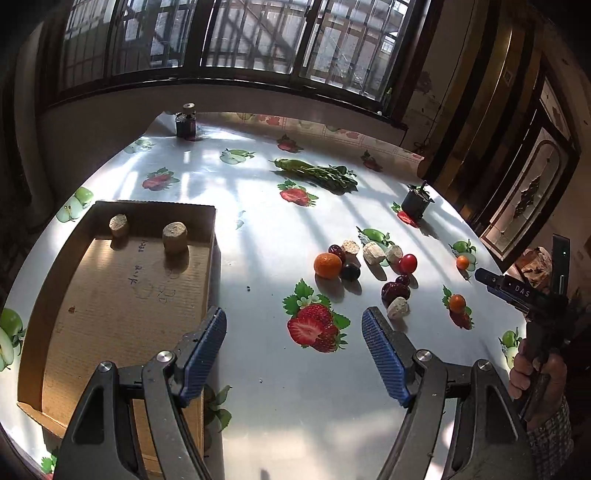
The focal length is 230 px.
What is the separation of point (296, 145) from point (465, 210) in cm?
142.1

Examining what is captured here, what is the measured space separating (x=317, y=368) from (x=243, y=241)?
0.609ft

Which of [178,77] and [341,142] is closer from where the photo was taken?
[341,142]

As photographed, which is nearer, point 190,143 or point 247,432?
point 247,432

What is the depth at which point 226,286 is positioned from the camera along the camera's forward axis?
0.247m

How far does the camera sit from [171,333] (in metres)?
0.188

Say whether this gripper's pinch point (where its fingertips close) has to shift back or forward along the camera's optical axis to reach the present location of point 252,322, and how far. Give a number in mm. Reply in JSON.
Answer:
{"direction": "forward", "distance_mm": 93}

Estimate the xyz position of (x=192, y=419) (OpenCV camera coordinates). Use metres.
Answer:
(-0.086, 0.144, 0.137)

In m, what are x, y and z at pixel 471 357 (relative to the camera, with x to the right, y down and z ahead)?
(0.272, 0.168, 0.239)

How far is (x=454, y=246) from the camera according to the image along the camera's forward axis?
447mm

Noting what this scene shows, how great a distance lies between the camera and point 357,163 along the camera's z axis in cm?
63.5

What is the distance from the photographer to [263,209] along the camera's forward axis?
0.360m

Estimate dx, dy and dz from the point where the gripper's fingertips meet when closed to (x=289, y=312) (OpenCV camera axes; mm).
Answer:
(-5, 35, 113)

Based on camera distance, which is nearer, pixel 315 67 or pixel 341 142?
pixel 341 142

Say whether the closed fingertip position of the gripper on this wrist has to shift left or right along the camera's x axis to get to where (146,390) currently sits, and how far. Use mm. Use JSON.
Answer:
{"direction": "left", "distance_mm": 49}

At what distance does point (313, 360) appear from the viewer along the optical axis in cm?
20.9

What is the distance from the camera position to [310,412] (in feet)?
0.556

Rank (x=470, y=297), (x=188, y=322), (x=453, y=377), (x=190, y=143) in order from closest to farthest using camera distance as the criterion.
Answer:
(x=453, y=377) → (x=188, y=322) → (x=470, y=297) → (x=190, y=143)

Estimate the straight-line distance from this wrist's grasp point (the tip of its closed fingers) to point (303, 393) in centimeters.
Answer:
11.4

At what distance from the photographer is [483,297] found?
0.345 meters

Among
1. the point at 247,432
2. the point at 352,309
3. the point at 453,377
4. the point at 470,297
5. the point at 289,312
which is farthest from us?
the point at 470,297

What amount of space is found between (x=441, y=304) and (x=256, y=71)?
139.6cm

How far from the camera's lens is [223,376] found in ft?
0.579

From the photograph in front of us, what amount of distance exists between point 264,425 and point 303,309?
134mm

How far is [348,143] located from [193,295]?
0.623 m

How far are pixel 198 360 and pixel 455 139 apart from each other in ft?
5.318

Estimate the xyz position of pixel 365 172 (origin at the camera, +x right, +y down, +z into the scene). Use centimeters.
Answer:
(20.1, -21.7, 59.9)
